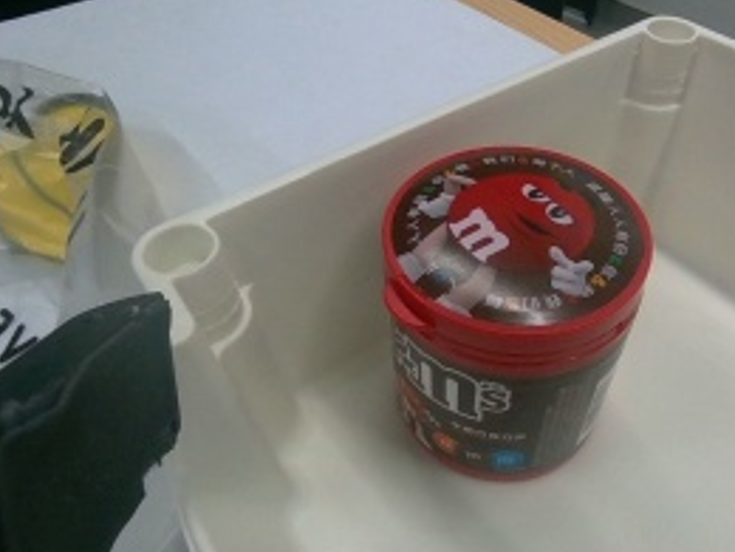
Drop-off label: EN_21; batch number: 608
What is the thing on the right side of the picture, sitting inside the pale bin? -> It's a round brown M&M's candy tub with a red lid.
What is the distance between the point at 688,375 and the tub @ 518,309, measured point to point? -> 10 centimetres
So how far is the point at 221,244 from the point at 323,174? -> 3 centimetres
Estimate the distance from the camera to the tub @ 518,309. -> 13 centimetres
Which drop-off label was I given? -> EN_21
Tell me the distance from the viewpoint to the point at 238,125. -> 32 centimetres
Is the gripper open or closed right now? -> I can't tell for sure, since only one dark piece that may be part of the gripper shows at the left edge.
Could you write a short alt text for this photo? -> A brown and red M&M's container stands in a white plastic bin, with a clear and yellow plastic package off to the left.
